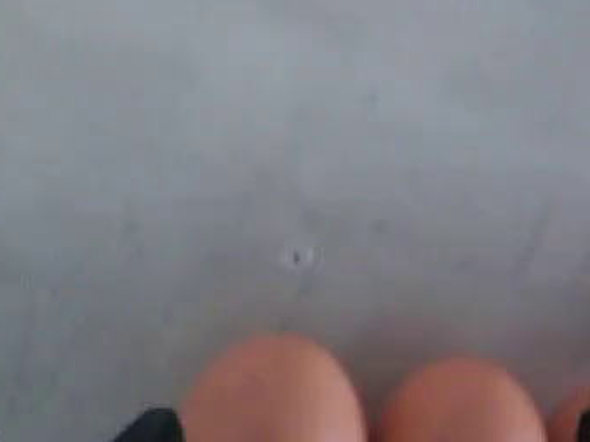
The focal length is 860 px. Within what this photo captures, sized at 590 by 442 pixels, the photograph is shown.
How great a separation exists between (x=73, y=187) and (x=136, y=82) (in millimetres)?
28

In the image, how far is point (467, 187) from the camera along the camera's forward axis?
0.729 feet

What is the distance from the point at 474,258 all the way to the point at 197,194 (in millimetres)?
73

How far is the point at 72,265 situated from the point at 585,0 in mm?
148

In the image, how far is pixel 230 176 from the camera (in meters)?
0.21

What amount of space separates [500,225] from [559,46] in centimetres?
5.1

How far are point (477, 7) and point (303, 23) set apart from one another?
0.152 feet

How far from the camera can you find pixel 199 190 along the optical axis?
21.2 centimetres

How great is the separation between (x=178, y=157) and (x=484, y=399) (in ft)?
0.30

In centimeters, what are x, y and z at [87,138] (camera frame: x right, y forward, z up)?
(-4.8, 20.8, 1.9)

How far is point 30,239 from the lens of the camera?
20.7 centimetres

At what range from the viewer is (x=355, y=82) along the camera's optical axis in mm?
217

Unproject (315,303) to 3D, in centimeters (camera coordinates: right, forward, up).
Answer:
(0.5, 21.8, -2.1)

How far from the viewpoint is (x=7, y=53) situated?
8.05 inches

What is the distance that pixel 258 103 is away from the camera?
0.21 m

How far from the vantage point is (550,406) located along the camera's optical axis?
229mm

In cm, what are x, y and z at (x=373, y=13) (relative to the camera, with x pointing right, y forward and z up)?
(2.0, 21.7, 5.3)

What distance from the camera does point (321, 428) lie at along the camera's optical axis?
0.512 feet
